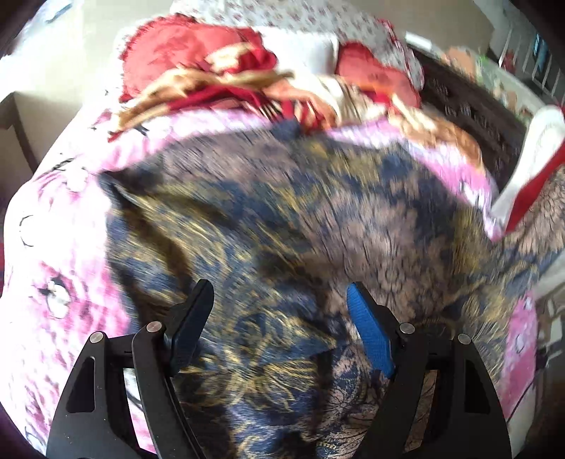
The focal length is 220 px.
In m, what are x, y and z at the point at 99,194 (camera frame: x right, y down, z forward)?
(-0.177, -0.036, 0.158)

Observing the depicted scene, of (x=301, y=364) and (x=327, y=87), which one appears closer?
(x=301, y=364)

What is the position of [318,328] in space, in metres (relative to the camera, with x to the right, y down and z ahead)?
(0.028, 0.069, 0.143)

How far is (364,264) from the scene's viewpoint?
16.7cm

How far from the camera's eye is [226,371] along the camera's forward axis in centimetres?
12.2

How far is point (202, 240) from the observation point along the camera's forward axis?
0.473 ft

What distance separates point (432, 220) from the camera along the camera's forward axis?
0.187 metres

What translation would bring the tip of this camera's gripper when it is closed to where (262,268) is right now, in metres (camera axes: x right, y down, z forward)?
(-0.012, -0.009, 0.020)

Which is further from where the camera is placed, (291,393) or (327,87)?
(327,87)

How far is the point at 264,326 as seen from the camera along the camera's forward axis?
0.137 m

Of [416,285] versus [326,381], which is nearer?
[326,381]

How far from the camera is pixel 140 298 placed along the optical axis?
124 millimetres

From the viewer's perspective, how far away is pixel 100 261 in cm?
14.6

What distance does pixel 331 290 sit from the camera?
6.08 inches

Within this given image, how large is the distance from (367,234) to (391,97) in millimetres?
339

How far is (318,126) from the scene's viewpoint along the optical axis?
248mm

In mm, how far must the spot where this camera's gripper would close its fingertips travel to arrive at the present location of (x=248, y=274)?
28

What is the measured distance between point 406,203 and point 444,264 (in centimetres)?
7.6

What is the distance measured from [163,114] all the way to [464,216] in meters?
0.380

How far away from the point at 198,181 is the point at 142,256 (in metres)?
0.071

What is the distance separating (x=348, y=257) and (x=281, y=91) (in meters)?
0.227

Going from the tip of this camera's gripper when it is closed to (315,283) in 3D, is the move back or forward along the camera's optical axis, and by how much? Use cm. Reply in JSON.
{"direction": "forward", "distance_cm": 2.3}

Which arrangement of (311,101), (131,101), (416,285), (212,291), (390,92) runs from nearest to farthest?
(212,291)
(416,285)
(311,101)
(390,92)
(131,101)

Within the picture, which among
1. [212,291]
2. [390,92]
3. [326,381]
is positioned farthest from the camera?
[390,92]

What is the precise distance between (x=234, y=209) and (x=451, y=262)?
21.9cm

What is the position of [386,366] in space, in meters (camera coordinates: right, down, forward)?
(0.039, 0.049, 0.061)

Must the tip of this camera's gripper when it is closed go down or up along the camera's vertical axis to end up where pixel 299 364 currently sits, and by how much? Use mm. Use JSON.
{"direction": "down", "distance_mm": 59}
